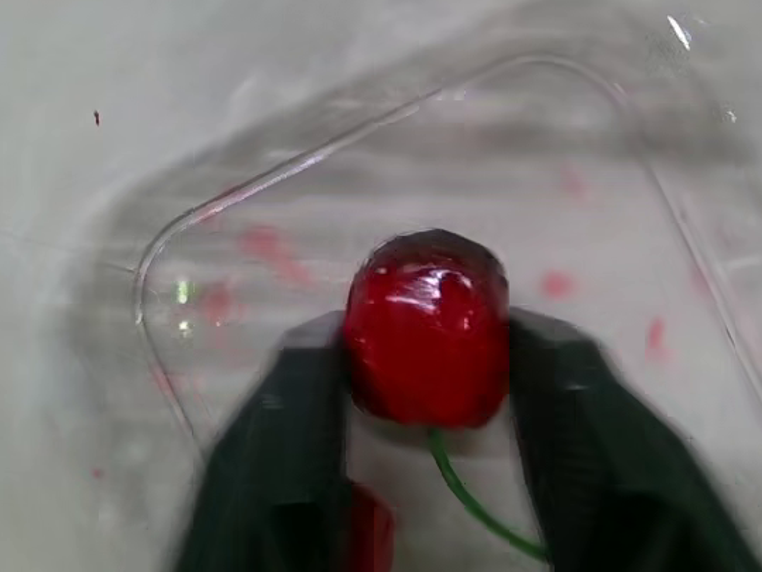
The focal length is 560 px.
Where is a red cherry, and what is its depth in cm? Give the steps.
Position in the image: (428, 326)
Edge pixels: (365, 410), (508, 391)
Span in the image = sqrt((508 - 365)^2 + (410 - 391)^2) = 144 px
Actual span: about 2.3 cm
Depth = focal length * actual span / span in the image = 560 * 2.3 / 144 = 8.9 cm
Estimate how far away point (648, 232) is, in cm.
11.6
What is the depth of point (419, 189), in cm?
11.7
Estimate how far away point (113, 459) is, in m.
0.109
